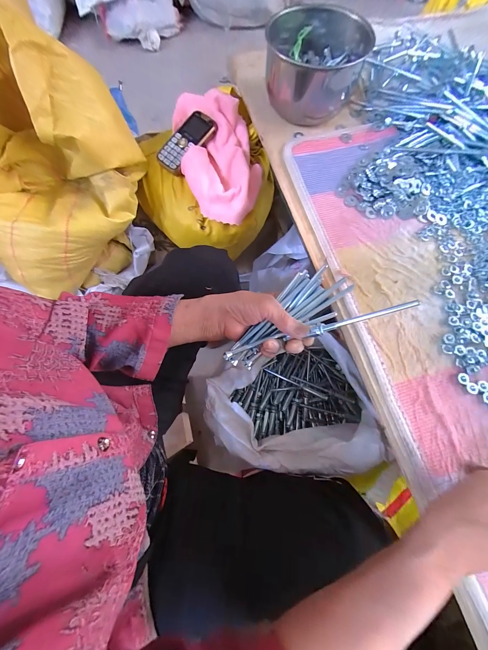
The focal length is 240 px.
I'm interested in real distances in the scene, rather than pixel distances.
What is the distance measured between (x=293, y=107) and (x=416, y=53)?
1.143ft

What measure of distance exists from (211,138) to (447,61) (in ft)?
1.70

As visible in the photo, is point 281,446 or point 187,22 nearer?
point 281,446

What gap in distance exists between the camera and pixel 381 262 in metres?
0.35

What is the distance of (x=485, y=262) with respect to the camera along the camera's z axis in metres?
0.35

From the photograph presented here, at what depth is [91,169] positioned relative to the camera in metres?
0.41

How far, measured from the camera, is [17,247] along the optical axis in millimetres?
415

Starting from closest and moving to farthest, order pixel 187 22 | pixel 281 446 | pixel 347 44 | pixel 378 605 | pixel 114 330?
pixel 378 605 → pixel 114 330 → pixel 281 446 → pixel 347 44 → pixel 187 22

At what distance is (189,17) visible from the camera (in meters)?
1.25

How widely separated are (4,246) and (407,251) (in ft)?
2.16

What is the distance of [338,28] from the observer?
1.388 feet

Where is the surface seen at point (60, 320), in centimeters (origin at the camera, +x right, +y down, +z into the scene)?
(-21.7, -0.5, 28.3)

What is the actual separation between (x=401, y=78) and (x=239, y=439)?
2.521ft

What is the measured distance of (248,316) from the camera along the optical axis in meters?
0.30

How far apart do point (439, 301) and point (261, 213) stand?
332 millimetres

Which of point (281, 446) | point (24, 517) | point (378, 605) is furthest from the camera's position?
point (281, 446)

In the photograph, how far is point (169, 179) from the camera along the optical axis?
474 millimetres

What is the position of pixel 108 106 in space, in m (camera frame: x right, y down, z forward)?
(-0.225, -0.362, 0.398)

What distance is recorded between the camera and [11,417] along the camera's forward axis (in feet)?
0.65

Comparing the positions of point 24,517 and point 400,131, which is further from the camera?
point 400,131

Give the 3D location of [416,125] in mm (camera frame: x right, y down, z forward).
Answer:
(299, -346, 417)

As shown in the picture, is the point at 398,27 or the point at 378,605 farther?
the point at 398,27

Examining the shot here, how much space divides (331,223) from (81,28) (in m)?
1.75
